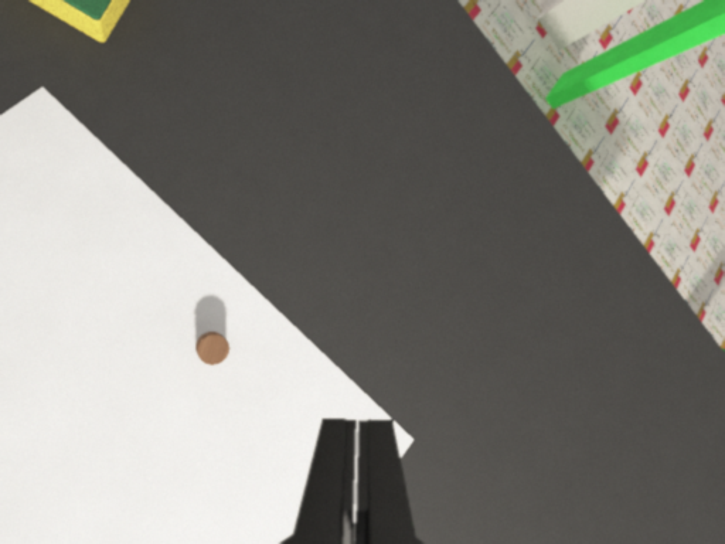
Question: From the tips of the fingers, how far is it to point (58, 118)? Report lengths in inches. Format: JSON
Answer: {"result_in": 15.0}

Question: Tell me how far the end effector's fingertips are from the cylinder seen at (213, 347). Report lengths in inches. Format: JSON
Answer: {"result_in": 11.6}

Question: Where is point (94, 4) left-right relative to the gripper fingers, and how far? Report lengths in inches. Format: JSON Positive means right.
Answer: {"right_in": -8.0}

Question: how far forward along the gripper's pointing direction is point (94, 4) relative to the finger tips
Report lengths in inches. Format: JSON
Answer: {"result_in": 10.8}

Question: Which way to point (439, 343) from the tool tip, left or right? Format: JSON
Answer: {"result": "right"}

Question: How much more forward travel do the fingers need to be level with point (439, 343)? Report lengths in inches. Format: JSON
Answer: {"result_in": 14.4}

